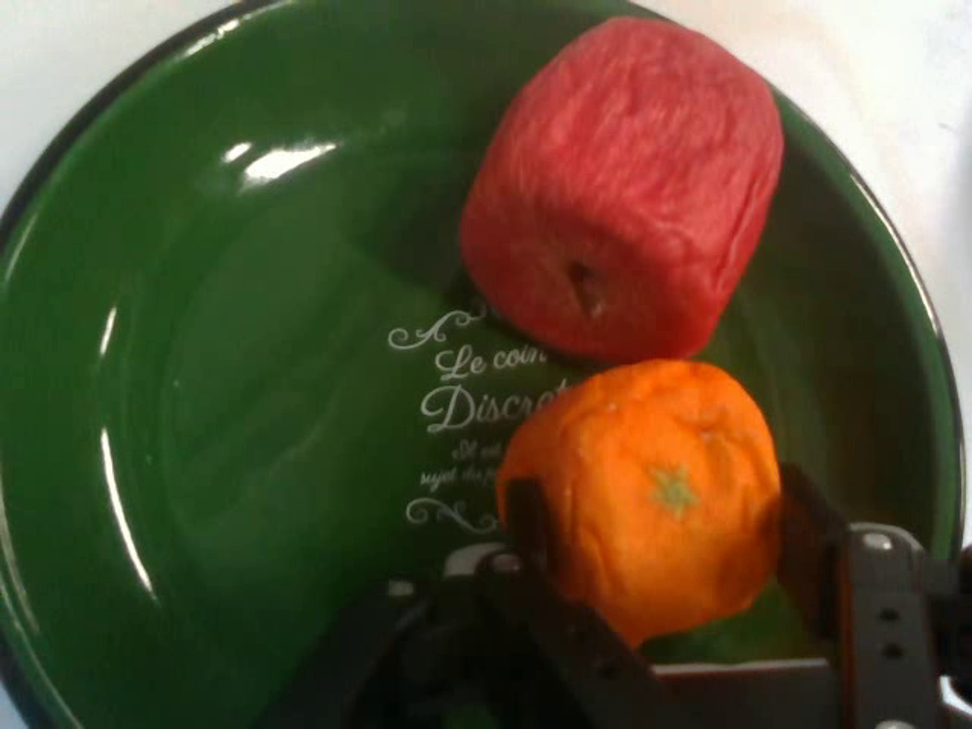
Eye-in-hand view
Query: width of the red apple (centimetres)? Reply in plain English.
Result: The true width of the red apple is 6.1 centimeters.
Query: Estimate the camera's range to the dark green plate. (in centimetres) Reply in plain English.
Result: Along the camera's viewing axis, the dark green plate is 22.4 centimeters out.
